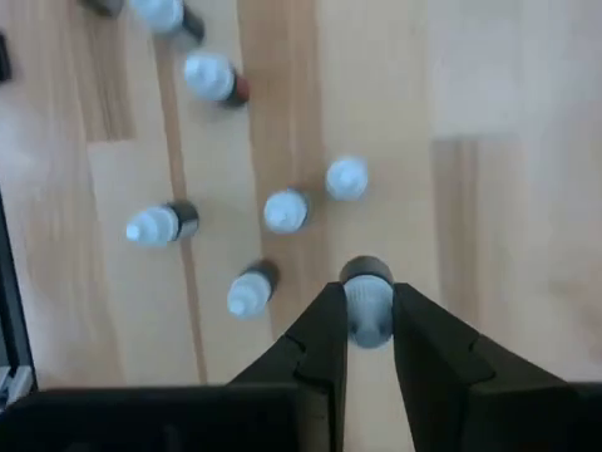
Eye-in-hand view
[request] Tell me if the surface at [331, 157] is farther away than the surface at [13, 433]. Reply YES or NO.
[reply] YES
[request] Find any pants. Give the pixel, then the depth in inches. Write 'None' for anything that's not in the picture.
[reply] None
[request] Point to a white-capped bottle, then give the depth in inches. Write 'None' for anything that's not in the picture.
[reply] [364, 303], 4.1 inches
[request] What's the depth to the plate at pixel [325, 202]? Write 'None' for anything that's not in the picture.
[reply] None
